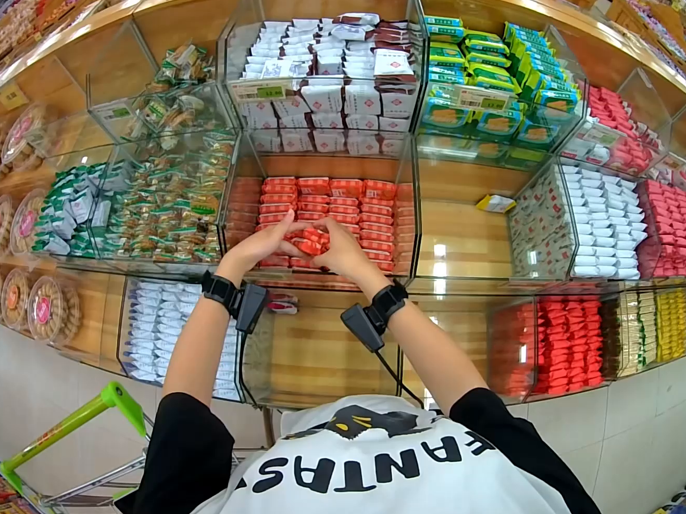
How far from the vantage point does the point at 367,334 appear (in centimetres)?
42.0

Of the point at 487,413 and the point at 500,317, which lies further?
the point at 500,317

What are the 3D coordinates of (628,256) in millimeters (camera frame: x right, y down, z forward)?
(573, 1, 452)

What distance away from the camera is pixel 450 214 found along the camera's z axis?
0.733 metres

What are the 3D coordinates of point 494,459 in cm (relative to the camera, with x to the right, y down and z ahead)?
(12.4, 16.7, 20.3)

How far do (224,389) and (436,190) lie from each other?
0.687 m

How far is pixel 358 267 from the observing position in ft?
1.475

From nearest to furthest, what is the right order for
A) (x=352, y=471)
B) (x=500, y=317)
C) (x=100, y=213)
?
(x=352, y=471) → (x=100, y=213) → (x=500, y=317)

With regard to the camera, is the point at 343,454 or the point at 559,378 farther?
the point at 559,378

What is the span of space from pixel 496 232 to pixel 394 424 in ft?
1.786

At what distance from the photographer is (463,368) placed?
0.336 metres

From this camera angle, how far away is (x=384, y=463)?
0.221 metres

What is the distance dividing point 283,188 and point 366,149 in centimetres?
19.0

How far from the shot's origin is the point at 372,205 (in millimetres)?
674

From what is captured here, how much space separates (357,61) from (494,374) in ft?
2.551

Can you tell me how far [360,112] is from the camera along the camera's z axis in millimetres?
472

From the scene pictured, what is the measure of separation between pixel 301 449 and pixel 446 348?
20.5cm

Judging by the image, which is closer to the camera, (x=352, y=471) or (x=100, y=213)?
(x=352, y=471)

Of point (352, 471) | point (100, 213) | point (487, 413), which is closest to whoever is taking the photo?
point (352, 471)

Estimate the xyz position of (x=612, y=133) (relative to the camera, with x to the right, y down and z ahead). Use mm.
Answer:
(504, -230, 403)

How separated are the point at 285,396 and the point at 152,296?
419mm

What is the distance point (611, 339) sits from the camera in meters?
0.597

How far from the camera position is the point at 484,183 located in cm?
75.9
